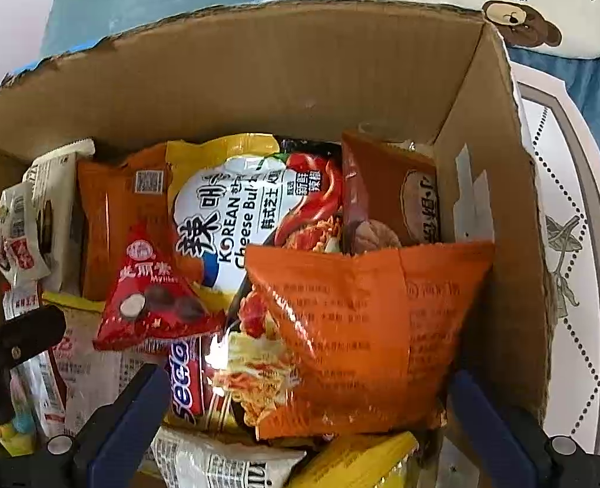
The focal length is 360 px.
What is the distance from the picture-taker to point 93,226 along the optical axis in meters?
0.19

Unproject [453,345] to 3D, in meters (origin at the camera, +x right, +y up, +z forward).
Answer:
(0.052, -0.034, 0.112)

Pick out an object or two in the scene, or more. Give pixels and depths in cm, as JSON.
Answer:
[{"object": "red triangular chocolate pouch", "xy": [154, 296], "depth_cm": 13.9}, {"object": "Korean cheese noodle pack", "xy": [242, 220], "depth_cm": 17.3}, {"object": "orange foil snack bag", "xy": [360, 332], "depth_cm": 11.0}, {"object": "white printed pack", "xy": [219, 485], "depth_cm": 13.5}]

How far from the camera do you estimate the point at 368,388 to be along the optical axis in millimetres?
110

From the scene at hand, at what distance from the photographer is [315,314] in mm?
112

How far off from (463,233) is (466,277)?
44 mm

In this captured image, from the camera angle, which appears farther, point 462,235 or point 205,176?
point 205,176

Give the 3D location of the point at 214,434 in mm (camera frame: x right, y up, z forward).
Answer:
(-42, -91, 155)

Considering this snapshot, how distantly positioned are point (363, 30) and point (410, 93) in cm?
4.6

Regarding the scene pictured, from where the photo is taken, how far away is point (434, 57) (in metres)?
0.13

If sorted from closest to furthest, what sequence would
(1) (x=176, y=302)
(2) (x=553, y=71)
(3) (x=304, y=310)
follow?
(3) (x=304, y=310)
(1) (x=176, y=302)
(2) (x=553, y=71)

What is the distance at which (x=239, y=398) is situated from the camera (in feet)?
0.51

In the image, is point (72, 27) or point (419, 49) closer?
point (419, 49)

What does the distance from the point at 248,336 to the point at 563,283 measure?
0.612ft

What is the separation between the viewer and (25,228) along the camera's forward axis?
6.78 inches

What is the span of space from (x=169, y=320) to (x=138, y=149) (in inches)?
5.35

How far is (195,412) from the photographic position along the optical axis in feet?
0.52

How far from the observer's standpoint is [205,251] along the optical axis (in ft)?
0.56
